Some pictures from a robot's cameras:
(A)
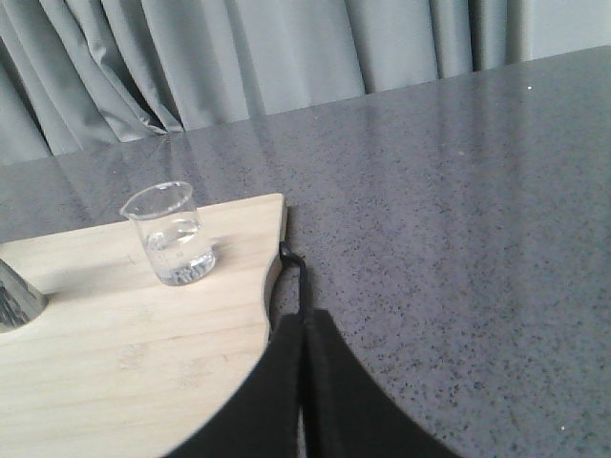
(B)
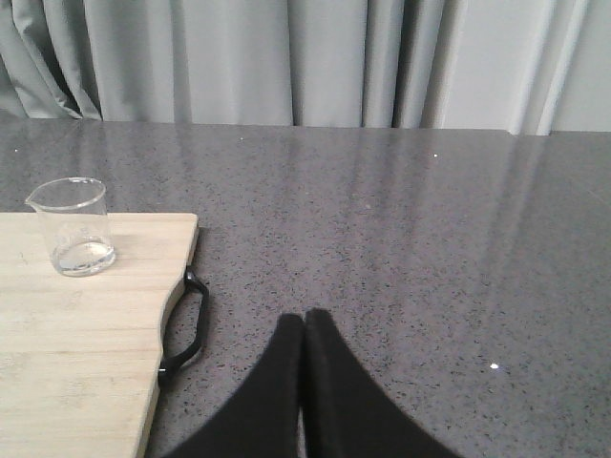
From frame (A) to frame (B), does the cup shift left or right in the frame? Left.
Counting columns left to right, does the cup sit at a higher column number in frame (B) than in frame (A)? No.
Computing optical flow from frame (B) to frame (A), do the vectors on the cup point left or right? Right.
